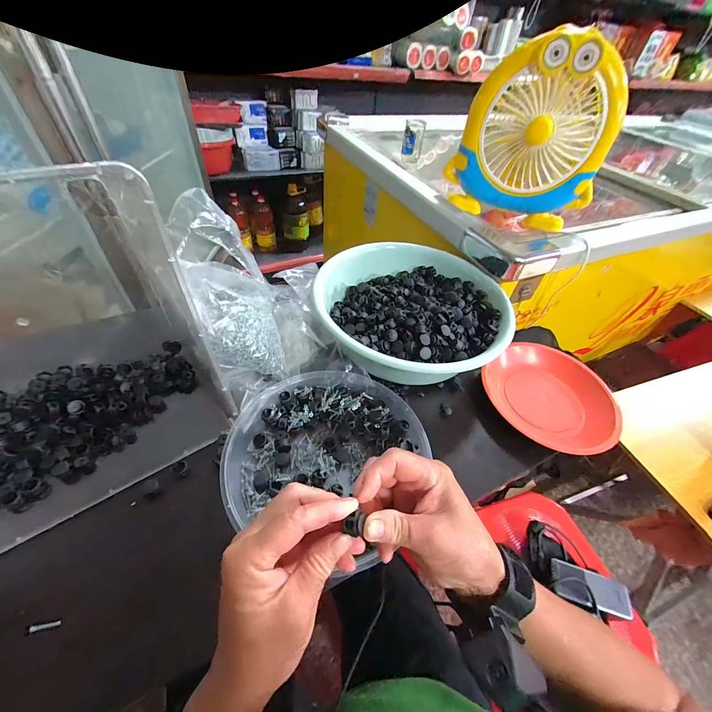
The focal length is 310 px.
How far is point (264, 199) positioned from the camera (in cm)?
174.8

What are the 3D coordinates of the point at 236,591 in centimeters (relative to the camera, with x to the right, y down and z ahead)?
(-6.8, 13.4, 17.8)

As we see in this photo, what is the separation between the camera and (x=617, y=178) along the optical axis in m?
1.07

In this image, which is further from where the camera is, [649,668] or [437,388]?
[437,388]

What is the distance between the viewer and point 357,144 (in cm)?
83.8

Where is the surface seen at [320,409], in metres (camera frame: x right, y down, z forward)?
(-0.047, 0.072, 0.418)

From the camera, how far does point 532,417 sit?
1.558 feet

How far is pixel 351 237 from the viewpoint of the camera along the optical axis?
50.40 inches

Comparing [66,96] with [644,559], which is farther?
[644,559]

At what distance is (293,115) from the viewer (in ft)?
5.21

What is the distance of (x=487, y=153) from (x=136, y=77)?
1101 mm

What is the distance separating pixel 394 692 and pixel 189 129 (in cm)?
152.6

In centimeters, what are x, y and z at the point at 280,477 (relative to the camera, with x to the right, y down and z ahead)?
(-8.8, 14.2, 36.4)

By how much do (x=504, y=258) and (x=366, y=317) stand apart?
25.5 cm

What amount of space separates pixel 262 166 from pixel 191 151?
0.46 metres

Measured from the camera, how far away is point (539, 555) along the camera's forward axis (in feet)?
1.85

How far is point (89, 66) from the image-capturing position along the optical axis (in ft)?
2.93

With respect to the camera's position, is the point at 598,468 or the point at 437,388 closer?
the point at 437,388

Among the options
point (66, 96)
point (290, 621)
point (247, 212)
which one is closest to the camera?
point (290, 621)

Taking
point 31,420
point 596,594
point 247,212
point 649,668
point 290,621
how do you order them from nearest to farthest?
1. point 290,621
2. point 649,668
3. point 31,420
4. point 596,594
5. point 247,212

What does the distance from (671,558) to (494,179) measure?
101.3cm

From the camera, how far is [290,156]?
62.03 inches

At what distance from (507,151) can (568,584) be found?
76.1 cm
